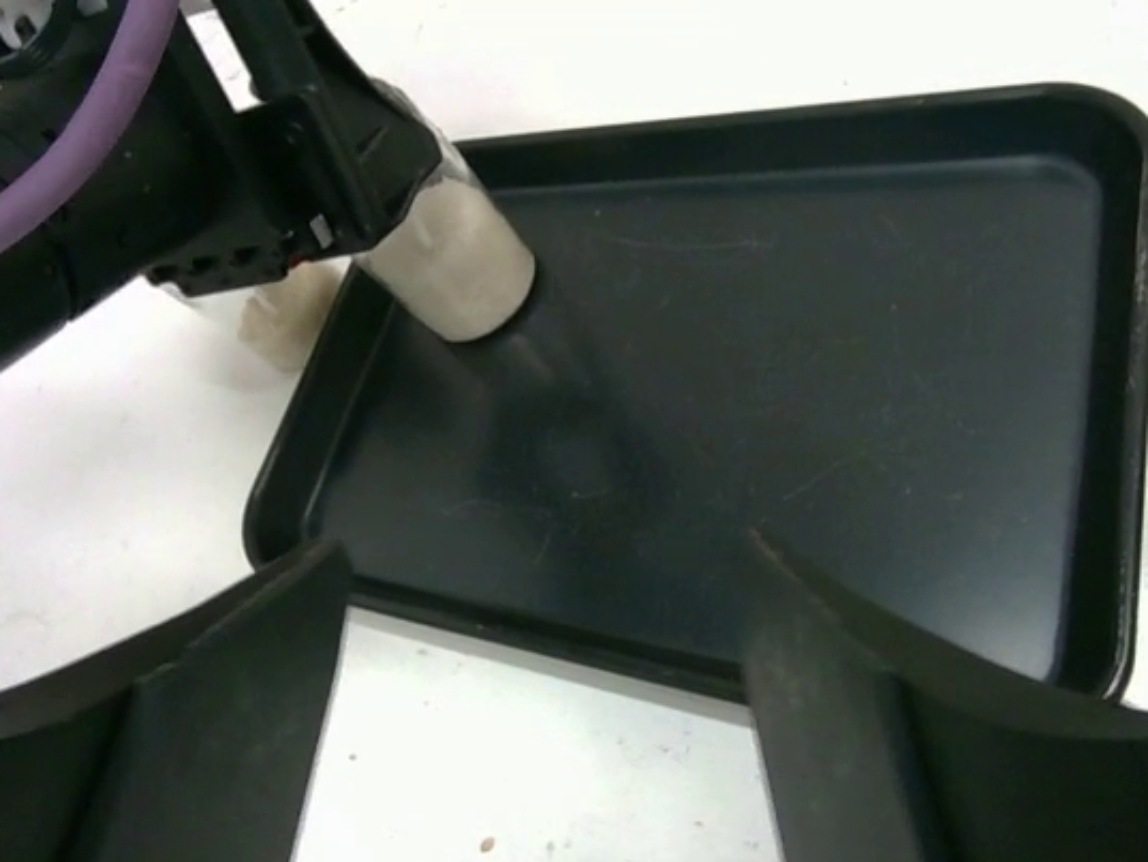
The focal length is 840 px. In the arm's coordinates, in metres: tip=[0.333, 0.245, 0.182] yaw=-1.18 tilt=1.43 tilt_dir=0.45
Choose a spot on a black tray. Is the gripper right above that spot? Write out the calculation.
Black tray: at (905, 351)
Going straight down, the gripper lands at: (759, 730)
Offset right in the image ≈ 0.072 m
Offset up in the image ≈ 0.126 m
Image right, in the arm's axes = (cos(yaw), sin(yaw)) = (cos(-1.18), sin(-1.18)) = (0.381, -0.925)
Image up, in the arm's axes = (-sin(yaw), cos(yaw)) = (0.925, 0.381)
Move = offset right * image right + offset up * image up = 0.072 * (0.381, -0.925) + 0.126 * (0.925, 0.381) = (0.144, -0.019) m
Goal = tip + move = (0.333, 0.245) + (0.144, -0.019) = (0.477, 0.226) m
Distance to move = sqrt(0.144^2 + (-0.019)^2) = 0.145 m
Lined up (within 0.02 m)? 0.145 >= 0.02, so no
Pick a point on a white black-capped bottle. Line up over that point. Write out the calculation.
White black-capped bottle: at (452, 264)
Going straight down, the gripper lands at: (759, 730)
Offset right in the image ≈ -0.095 m
Offset up in the image ≈ 0.196 m
Image right, in the arm's axes = (cos(yaw), sin(yaw)) = (cos(-1.18), sin(-1.18)) = (0.381, -0.925)
Image up, in the arm's axes = (-sin(yaw), cos(yaw)) = (0.925, 0.381)
Move = offset right * image right + offset up * image up = -0.095 * (0.381, -0.925) + 0.196 * (0.925, 0.381) = (0.145, 0.163) m
Goal = tip + move = (0.333, 0.245) + (0.145, 0.163) = (0.478, 0.408) m
Distance to move = sqrt(0.145^2 + 0.163^2) = 0.218 m
Lined up before the move (within 0.02 m)? 0.218 >= 0.02, so no
